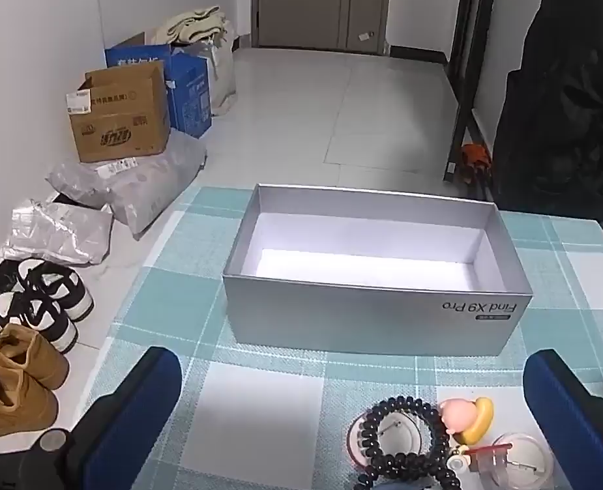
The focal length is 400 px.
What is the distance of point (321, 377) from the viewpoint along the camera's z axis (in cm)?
24.1

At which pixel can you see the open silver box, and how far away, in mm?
[376, 312], 224 mm

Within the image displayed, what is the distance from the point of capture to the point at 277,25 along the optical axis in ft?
7.397

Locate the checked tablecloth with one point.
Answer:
(286, 416)

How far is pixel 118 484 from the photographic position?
68 millimetres

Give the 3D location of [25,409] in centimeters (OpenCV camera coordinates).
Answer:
(-50.0, 28.6, 54.4)

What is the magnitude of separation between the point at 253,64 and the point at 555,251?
207.2cm

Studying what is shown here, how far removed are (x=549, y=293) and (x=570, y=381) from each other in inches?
9.86

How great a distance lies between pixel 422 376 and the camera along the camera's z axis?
0.238 metres

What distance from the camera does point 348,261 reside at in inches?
12.39

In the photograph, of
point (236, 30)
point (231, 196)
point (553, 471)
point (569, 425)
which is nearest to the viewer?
point (569, 425)

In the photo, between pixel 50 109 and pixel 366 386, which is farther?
pixel 50 109

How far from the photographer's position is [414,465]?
184 millimetres

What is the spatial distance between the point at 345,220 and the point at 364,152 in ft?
3.496

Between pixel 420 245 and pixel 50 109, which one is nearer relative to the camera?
pixel 420 245

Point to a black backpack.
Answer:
[578,90]

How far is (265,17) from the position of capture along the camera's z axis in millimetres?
2227

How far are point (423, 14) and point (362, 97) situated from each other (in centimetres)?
89.4

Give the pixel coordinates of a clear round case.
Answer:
[523, 462]

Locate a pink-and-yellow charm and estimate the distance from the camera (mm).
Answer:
(464, 413), 192 mm

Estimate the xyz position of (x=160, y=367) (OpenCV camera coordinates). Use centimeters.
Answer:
(-3.7, 3.1, 9.6)

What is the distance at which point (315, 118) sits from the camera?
1509 millimetres
